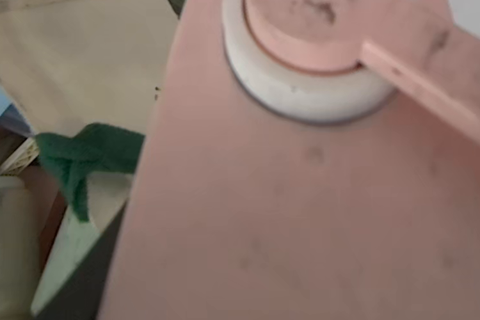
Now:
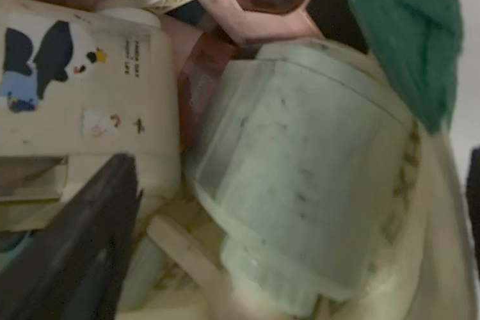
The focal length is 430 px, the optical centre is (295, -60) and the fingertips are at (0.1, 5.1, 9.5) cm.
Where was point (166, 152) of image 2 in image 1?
[17, 280]
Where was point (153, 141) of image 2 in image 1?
[3, 276]
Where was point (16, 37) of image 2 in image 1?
out of view
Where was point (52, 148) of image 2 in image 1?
out of view
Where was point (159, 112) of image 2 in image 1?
[10, 252]
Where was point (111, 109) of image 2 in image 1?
out of view
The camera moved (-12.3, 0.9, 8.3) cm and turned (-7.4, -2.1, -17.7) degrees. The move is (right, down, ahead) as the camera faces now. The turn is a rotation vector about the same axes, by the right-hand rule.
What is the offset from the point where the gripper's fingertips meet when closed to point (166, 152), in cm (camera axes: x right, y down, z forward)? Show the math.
Match in image 1: (17, 280)
Lens distortion: small
Corrected for the turn = (17, 280) rotated by (7.4, 2.1, 17.7) degrees = (-15, 106)
Parallax in x = -15 - 166 = -181 px
Pixels from centre = -15 - 295 = -310 px
Depth = (focal length * move right - pixels from centre * move ahead) / parallax = (430 * (-12.3) - (-310) * 8.3) / (-181) = (-5289 - (-2573)) / (-181) = -2716 / (-181) = 15.0 cm
Right of the camera: about -4.5 cm
Down from the camera: about 6.9 cm
From the fingertips = (right, down, depth) - fingertips = (-4.5, 6.9, 15.0) - (0.1, 5.1, 9.5) = (-4.6, 1.8, 5.5) cm
Would the fingertips close on that exact spot? no
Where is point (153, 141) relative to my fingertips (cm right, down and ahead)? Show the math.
Match in image 1: (3, 276)
Lens distortion: small
Corrected for the turn = (3, 276) rotated by (7.4, 2.1, 17.7) degrees = (-26, 99)
Parallax in x = -26 - 153 = -179 px
Pixels from centre = -26 - 295 = -321 px
Depth = (focal length * move right - pixels from centre * move ahead) / parallax = (430 * (-12.3) - (-321) * 8.3) / (-179) = (-5289 - (-2664.3)) / (-179) = -2624.7 / (-179) = 14.7 cm
Right of the camera: about -4.9 cm
Down from the camera: about 6.4 cm
From the fingertips = (right, down, depth) - fingertips = (-4.9, 6.4, 14.7) - (0.1, 5.1, 9.5) = (-5.0, 1.3, 5.2) cm
Would the fingertips close on that exact spot? no
